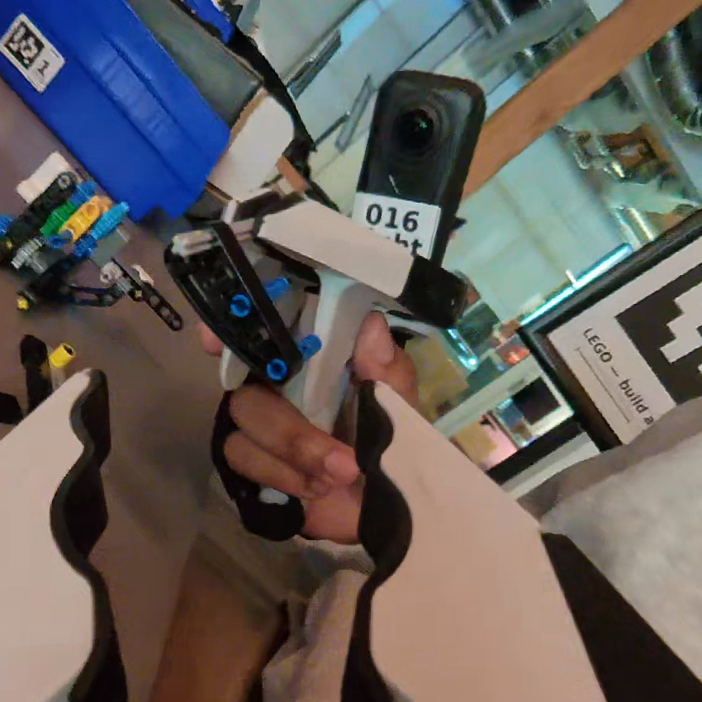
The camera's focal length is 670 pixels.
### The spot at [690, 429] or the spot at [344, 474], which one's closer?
the spot at [344, 474]

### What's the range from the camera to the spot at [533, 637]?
76 mm

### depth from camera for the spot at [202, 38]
535 mm

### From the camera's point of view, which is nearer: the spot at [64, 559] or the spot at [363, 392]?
the spot at [64, 559]

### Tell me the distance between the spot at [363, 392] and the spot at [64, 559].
75 mm

